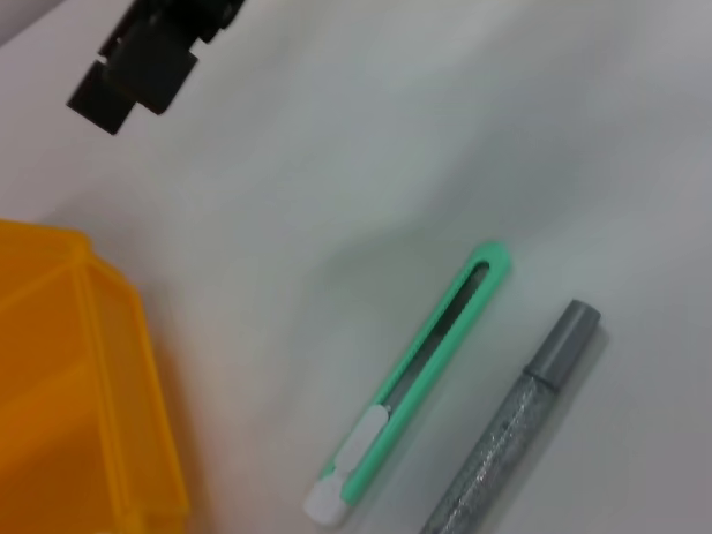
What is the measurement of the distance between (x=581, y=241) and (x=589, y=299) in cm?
2.5

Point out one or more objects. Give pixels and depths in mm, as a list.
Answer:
- grey glue pen [507,441]: 245 mm
- art knife [414,388]: 269 mm

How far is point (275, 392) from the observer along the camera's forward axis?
0.993 feet

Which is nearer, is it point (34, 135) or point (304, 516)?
point (304, 516)

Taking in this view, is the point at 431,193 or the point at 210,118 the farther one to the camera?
the point at 210,118

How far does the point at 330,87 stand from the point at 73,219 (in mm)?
166

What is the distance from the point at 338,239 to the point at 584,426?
0.442 feet

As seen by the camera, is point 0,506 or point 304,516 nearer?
point 304,516

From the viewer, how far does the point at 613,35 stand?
31.5 centimetres

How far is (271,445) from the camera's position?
0.292 m

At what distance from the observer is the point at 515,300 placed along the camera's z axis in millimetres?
278

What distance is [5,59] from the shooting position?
510 millimetres

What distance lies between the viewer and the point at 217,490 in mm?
293

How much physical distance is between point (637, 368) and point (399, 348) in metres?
0.089

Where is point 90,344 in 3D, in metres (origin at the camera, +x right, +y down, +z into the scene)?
(-0.100, 0.029, 0.265)

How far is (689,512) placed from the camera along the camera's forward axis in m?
0.226

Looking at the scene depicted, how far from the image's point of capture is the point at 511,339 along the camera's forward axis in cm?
27.2

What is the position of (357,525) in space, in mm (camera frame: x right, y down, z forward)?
(0, 97, 264)
